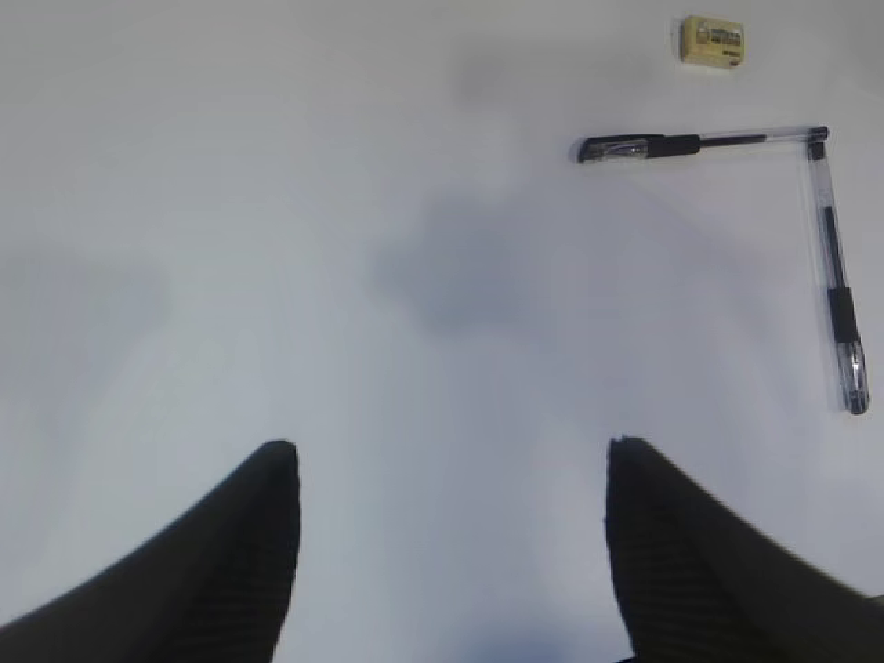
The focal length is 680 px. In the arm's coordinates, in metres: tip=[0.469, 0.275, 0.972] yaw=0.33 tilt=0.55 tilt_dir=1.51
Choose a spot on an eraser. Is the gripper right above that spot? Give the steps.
Eraser: pixel (712, 39)
Going straight down, the gripper lands at: (351, 436)
Offset right in the image ≈ 0.187 m
Offset up in the image ≈ 0.211 m
Image right, in the arm's axes = (cos(yaw), sin(yaw)) = (cos(0.33), sin(0.33)) = (0.946, 0.324)
Image up, in the arm's axes = (-sin(yaw), cos(yaw)) = (-0.324, 0.946)
Move = offset right · image right + offset up · image up = 0.187 · (0.946, 0.324) + 0.211 · (-0.324, 0.946) = (0.109, 0.260) m
Goal = tip + move = (0.469, 0.275) + (0.109, 0.260) = (0.578, 0.535) m
Length of the move = √(0.109² + 0.260²) = 0.282 m
Lined up (within 0.02 m)? 0.282 ≥ 0.02, so no
